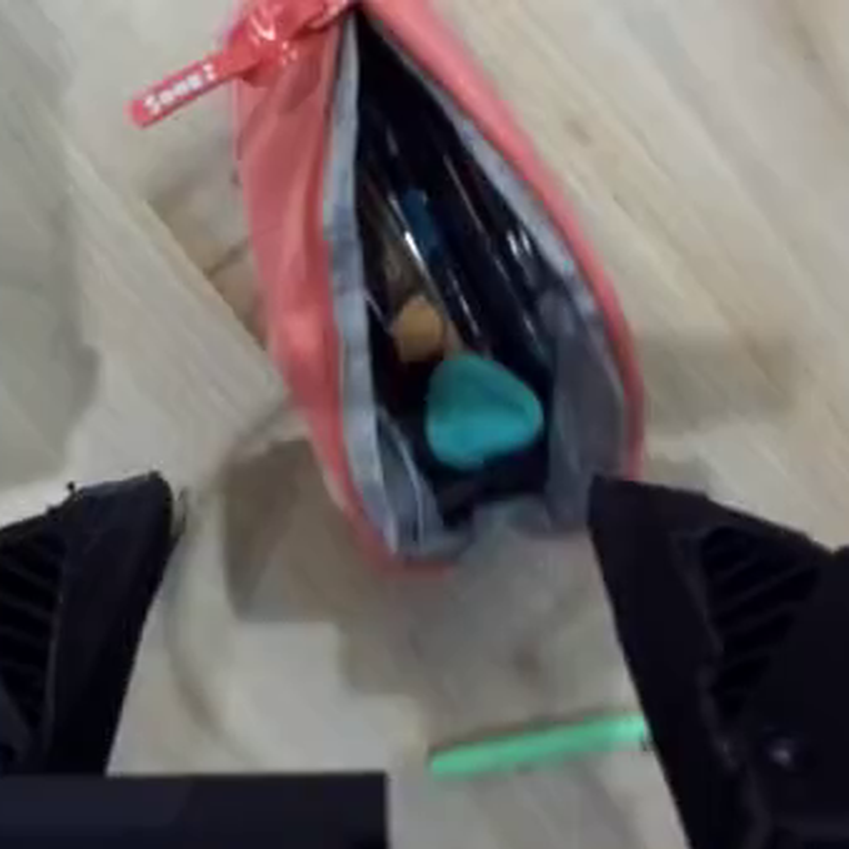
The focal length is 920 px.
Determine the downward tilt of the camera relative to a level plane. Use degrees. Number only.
86
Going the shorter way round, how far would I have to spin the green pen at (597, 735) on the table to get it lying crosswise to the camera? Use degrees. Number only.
13
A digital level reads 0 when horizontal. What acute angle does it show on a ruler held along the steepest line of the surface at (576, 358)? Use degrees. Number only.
84
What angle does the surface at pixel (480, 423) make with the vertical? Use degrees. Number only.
76
